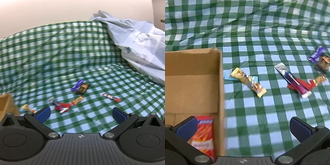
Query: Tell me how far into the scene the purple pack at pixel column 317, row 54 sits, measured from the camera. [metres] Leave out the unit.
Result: 0.525
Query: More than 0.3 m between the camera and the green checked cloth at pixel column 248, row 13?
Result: yes
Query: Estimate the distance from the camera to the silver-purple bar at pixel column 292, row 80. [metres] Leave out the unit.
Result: 0.458
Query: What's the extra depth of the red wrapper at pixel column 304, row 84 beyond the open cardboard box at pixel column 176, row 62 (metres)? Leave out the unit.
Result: 0.084
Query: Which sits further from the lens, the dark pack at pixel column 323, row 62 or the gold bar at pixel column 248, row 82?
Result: dark pack
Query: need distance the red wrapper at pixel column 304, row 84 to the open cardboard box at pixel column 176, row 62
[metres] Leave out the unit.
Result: 0.417
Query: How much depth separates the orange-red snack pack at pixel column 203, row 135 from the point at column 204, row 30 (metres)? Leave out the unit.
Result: 0.220
